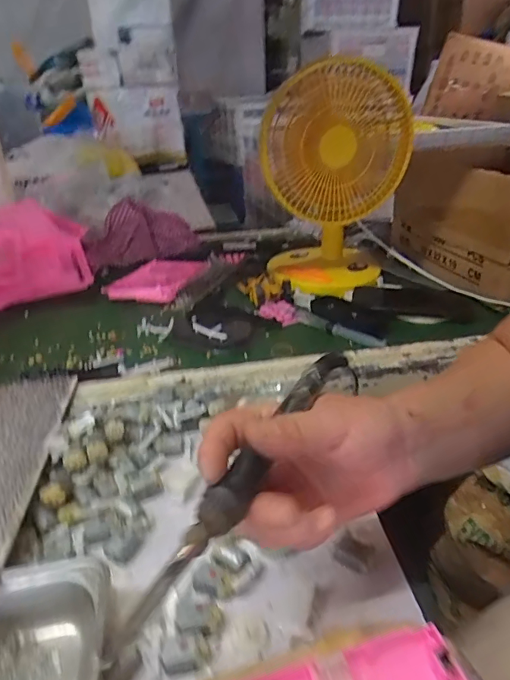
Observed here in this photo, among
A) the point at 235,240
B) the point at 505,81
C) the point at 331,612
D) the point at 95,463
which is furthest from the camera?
the point at 505,81

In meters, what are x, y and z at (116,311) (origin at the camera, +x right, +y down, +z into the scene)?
(-0.216, -0.045, 0.744)

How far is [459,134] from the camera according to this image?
4.303ft

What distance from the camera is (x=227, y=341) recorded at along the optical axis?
2.029ft

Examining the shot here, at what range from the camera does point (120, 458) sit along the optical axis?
43.0 centimetres

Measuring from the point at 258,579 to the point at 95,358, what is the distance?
14.65 inches

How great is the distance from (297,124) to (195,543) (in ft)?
1.917

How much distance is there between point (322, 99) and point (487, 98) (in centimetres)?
134.5

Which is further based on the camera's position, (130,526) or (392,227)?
(392,227)

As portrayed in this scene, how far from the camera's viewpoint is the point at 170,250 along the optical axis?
3.060 feet

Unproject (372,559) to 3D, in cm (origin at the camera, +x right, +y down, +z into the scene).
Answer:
(8.5, 15.8, 34.2)

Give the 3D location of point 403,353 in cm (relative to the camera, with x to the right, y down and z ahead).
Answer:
(17.8, 1.6, 57.2)

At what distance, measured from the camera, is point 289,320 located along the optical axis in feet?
2.218

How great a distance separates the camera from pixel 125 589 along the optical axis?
340 millimetres

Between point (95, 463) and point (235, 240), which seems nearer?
point (95, 463)

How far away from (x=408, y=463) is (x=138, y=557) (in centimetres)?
21.7

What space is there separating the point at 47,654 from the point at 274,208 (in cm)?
149.0

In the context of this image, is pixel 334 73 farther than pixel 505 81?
No

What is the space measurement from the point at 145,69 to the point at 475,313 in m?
1.661

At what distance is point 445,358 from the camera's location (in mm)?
565

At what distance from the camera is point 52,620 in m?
0.311

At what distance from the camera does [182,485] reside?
0.403 meters

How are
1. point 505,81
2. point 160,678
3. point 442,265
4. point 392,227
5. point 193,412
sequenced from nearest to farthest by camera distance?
1. point 160,678
2. point 193,412
3. point 442,265
4. point 392,227
5. point 505,81
